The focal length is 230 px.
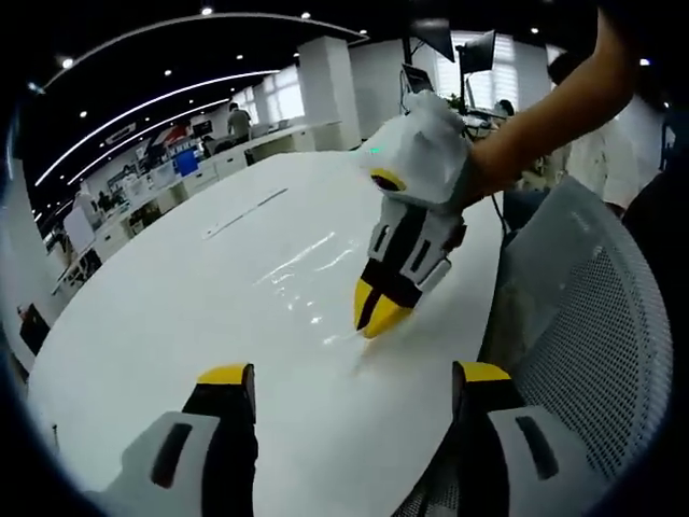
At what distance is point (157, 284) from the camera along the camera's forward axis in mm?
364

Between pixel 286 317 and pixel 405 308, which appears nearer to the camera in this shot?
pixel 405 308

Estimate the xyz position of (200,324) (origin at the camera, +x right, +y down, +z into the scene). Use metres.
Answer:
(-0.220, 0.095, 0.273)

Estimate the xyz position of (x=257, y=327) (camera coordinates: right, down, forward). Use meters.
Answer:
(-0.118, 0.086, 0.263)

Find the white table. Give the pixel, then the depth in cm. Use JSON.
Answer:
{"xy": [163, 334], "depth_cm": 25.9}

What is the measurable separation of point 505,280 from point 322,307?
0.251 m

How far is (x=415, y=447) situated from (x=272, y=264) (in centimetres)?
32.7

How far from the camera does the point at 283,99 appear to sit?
14.226 ft

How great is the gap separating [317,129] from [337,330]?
3.940 m

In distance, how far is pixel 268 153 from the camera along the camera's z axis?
285.9cm

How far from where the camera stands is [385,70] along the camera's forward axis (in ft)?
11.443

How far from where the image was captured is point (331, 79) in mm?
3198

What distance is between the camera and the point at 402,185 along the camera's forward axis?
0.486ft

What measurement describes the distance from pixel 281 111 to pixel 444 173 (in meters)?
5.944

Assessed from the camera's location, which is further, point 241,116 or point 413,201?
point 241,116

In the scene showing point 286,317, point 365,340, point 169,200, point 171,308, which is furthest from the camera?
point 169,200

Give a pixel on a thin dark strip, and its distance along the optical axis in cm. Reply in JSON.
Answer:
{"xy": [247, 212], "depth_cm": 56.1}

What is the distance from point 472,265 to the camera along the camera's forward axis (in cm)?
29.8

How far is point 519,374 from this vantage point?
149mm

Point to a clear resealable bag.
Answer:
(307, 276)
